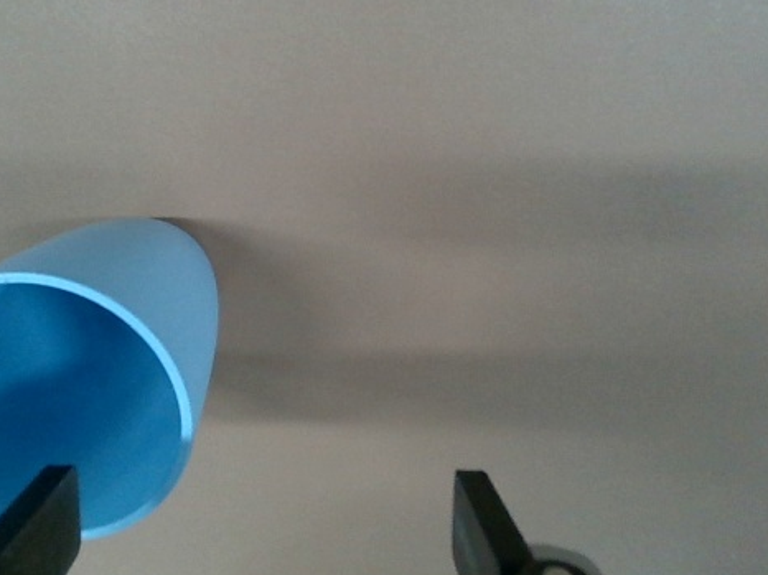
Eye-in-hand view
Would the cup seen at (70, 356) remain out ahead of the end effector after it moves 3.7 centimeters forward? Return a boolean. True
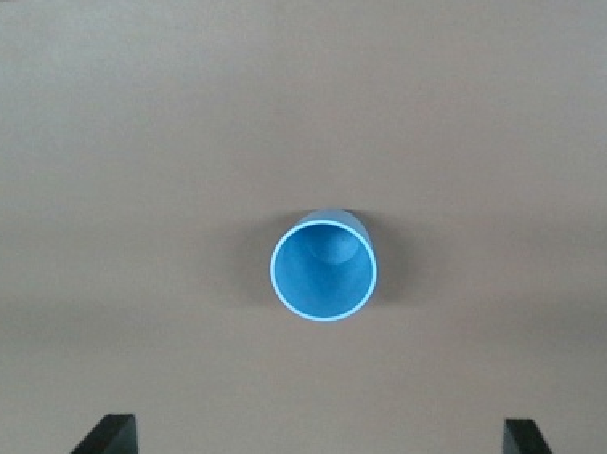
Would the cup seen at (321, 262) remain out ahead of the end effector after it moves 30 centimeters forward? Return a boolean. True
